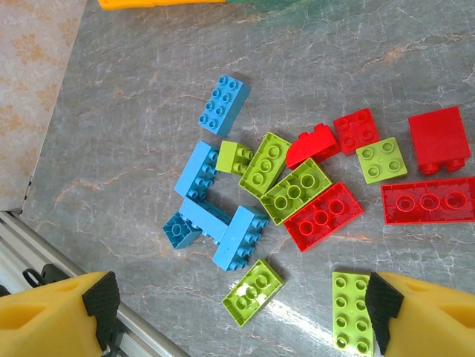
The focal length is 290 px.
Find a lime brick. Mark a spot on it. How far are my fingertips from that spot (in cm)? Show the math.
Where the fingertips would meet: at (241, 285), depth ≈ 9.3 cm
Lime brick: at (252, 292), depth ≈ 28.9 cm
Ahead = object depth - fingertip depth = 28.9 - 9.3 = 19.6 cm
Right of the fingertips ≈ 1.2 cm
Down from the fingertips ≈ 8.1 cm
Straight-line distance = sqrt(ahead^2 + right^2 + down^2) = sqrt(19.6^2 + 1.2^2 + 8.1^2) = 21.2 cm
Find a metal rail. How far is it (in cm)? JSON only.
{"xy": [44, 249], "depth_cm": 47.9}
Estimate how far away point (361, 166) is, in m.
0.262
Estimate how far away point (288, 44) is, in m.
0.315
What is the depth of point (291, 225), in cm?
26.5
